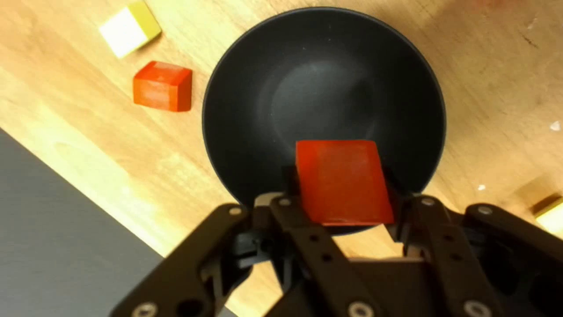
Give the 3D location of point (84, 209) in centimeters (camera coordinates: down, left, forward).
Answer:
(7.2, 28.8, 47.0)

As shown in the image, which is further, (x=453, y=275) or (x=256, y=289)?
(x=256, y=289)

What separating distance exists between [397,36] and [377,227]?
0.198 metres

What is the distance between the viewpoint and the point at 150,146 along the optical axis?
13.25 inches

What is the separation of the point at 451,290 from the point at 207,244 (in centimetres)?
6.6

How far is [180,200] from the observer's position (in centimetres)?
36.0

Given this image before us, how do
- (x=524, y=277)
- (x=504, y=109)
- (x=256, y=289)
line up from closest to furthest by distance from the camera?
(x=524, y=277) < (x=504, y=109) < (x=256, y=289)

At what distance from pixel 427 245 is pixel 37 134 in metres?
0.411

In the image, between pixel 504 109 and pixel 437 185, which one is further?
pixel 437 185

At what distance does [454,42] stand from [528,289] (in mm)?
201

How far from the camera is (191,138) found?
32.3 centimetres

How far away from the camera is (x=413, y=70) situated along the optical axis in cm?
21.2

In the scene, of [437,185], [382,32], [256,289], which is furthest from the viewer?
[256,289]

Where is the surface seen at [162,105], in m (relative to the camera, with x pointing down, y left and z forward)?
(-0.047, 0.103, 0.277)

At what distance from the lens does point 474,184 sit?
0.291 metres

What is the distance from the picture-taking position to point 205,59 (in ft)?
0.941

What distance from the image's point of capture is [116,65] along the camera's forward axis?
0.999 feet

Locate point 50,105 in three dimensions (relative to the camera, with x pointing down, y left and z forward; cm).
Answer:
(-5.7, 24.3, 33.7)

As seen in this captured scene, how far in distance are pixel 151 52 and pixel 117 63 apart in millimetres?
38

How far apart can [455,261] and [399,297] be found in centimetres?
1.8

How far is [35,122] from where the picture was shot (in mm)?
350

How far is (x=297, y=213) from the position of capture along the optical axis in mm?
117

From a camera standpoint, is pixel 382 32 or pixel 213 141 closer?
pixel 382 32
